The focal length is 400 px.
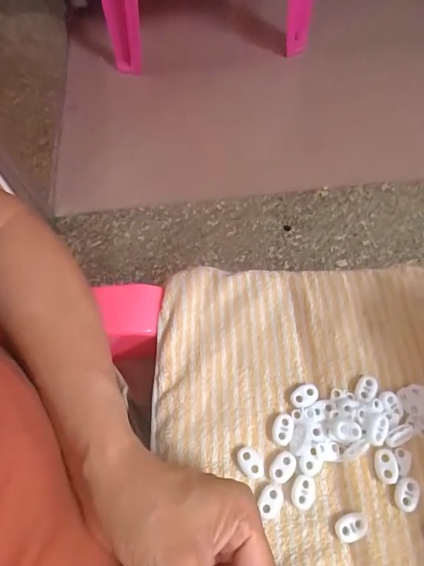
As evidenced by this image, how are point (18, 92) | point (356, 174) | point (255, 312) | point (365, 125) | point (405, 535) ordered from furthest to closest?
point (356, 174) → point (365, 125) → point (18, 92) → point (255, 312) → point (405, 535)

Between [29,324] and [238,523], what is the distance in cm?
18.8

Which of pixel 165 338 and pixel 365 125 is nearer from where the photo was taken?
pixel 165 338

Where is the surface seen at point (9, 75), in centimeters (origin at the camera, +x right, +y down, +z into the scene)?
(-56.8, -58.1, 111.1)

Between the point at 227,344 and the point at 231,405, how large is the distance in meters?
0.049

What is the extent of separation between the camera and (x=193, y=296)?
351 millimetres

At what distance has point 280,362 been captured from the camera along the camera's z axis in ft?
1.070

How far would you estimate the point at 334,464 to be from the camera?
291mm

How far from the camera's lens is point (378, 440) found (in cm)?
28.6

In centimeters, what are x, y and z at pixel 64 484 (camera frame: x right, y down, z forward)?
(-9.3, 12.7, 25.0)

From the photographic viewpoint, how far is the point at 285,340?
33.4cm

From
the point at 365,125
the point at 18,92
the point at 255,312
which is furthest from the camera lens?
the point at 365,125

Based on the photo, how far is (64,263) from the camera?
12.19 inches

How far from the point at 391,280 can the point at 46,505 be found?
311mm

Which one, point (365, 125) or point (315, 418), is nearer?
point (315, 418)

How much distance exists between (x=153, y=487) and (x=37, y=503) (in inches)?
2.69

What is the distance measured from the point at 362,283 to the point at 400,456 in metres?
0.141

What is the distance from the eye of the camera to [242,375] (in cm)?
32.1

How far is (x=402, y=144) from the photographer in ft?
4.464

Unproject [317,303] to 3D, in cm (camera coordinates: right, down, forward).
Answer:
(9.2, 1.8, 34.5)

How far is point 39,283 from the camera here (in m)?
0.290

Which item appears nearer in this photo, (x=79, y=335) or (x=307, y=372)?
(x=79, y=335)

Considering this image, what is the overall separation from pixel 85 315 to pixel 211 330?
10.5cm
